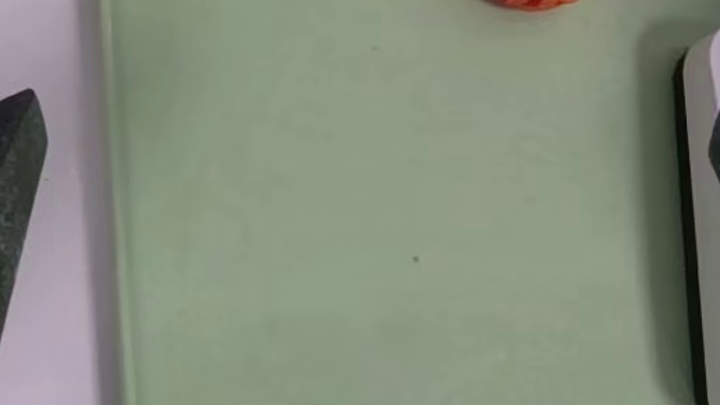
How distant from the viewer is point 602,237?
0.290 metres

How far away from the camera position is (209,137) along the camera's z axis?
0.850ft

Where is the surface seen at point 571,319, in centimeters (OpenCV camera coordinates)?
(6.5, 3.6, 28.5)

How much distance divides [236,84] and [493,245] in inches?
3.65

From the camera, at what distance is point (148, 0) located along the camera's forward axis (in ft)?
0.843

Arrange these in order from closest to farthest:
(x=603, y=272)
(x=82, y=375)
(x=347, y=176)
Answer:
(x=82, y=375) < (x=347, y=176) < (x=603, y=272)

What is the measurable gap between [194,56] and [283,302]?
0.076 m

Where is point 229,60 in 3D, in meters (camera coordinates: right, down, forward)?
(-0.039, -0.042, 0.262)

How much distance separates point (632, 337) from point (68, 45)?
194mm

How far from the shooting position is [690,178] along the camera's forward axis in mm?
300

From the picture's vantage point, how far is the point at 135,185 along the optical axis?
0.829 feet

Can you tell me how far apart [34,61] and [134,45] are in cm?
2.9

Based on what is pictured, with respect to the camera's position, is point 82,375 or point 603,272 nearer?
point 82,375

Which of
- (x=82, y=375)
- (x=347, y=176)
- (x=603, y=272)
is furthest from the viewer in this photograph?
(x=603, y=272)

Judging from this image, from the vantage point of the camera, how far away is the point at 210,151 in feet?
0.849

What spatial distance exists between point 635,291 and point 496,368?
5.3 cm

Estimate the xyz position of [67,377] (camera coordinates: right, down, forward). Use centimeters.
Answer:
(-8.1, 4.8, 24.5)

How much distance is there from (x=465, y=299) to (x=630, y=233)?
60 millimetres

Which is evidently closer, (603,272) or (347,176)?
(347,176)

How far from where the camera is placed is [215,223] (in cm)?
25.8

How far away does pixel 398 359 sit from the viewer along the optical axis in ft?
0.883

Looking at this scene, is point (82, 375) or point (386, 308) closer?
point (82, 375)

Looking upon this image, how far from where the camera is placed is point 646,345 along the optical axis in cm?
29.2
